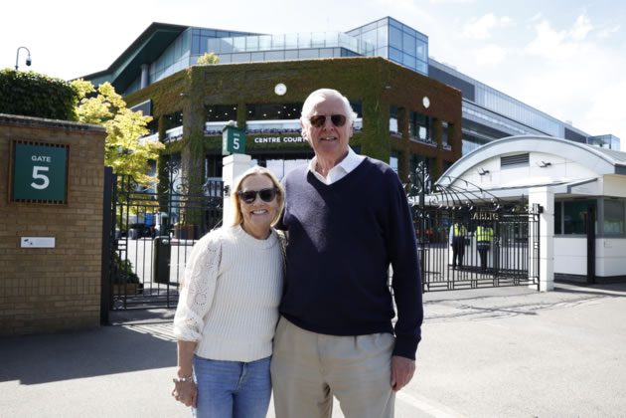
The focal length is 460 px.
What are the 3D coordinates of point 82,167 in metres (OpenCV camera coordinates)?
(-3.32, -0.60, 6.68)

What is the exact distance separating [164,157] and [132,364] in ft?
104

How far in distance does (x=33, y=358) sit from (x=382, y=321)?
4.75m

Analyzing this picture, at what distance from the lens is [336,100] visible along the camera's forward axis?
2.38 m

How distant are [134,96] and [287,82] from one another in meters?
15.1

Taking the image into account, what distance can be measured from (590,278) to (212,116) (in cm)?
2584

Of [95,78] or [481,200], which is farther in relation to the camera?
[95,78]

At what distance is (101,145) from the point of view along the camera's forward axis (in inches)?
268

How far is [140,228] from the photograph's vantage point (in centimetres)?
2762

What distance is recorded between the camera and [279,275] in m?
2.31

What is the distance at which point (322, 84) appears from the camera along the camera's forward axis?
3092cm

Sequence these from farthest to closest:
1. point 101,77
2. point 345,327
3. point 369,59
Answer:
point 101,77 → point 369,59 → point 345,327

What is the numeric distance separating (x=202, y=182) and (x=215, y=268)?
30.0 meters

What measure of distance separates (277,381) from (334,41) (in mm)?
39243

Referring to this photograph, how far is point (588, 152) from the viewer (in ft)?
43.9

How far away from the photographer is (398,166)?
32844 mm

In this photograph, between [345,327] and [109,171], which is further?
[109,171]

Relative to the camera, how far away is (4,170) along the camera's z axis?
6.20 metres

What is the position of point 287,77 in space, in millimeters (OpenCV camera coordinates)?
(-1704, -8852, 31109)

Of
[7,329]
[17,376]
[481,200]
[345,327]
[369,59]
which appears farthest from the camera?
[369,59]

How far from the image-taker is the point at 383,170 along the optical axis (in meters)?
2.25

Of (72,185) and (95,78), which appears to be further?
(95,78)

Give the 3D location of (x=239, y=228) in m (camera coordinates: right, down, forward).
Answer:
(-0.37, 0.10, 2.32)
